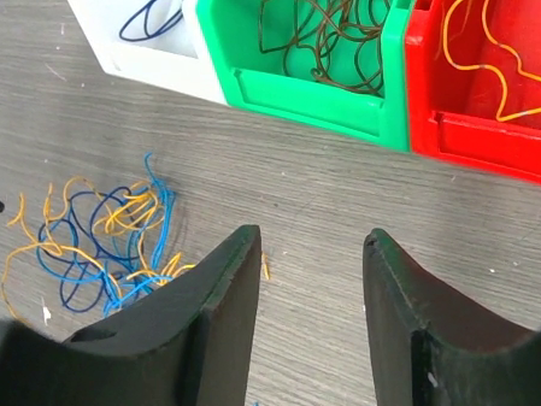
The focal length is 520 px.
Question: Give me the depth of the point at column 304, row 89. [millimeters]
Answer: 273 millimeters

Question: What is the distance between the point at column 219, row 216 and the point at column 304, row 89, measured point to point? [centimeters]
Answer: 11.8 centimeters

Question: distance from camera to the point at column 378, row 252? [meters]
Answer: 0.117 meters

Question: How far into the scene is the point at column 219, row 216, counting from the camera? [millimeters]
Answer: 354 millimeters

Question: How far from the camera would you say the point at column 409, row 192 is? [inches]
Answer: 11.1 inches

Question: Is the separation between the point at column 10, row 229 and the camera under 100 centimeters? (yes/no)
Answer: yes

